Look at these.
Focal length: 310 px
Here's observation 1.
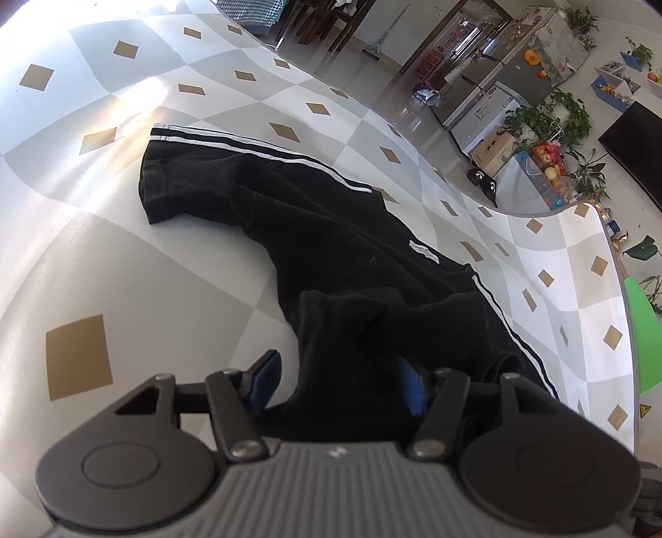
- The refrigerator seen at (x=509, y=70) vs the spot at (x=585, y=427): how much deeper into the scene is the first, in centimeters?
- About 192.5 cm
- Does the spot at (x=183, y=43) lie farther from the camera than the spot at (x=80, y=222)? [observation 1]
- Yes
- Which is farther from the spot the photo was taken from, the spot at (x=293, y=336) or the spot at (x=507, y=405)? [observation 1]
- The spot at (x=293, y=336)
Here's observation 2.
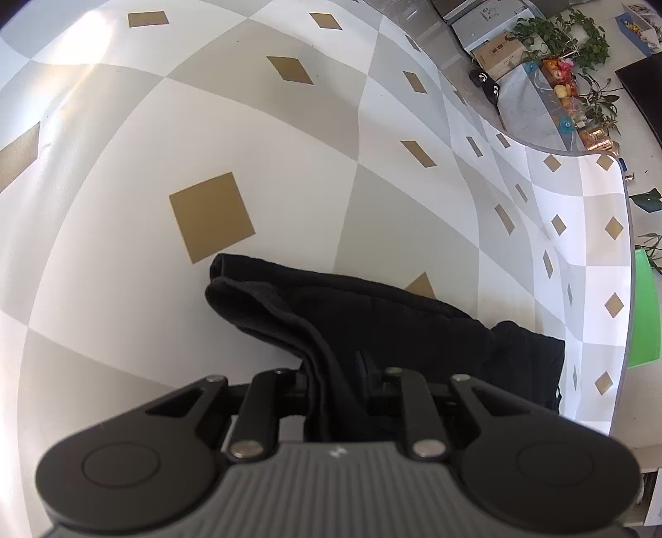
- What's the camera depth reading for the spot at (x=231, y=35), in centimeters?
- About 22.0 cm
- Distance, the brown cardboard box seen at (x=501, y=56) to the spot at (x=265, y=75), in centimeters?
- About 211.5 cm
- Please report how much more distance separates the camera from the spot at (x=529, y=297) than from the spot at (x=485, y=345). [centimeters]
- About 14.1 cm
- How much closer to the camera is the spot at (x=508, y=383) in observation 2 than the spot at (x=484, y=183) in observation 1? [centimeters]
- 163.6 cm
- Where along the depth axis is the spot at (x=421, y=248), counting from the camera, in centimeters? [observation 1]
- About 35.1 cm
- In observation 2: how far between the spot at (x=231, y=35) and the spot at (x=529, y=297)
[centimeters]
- About 49.6 cm
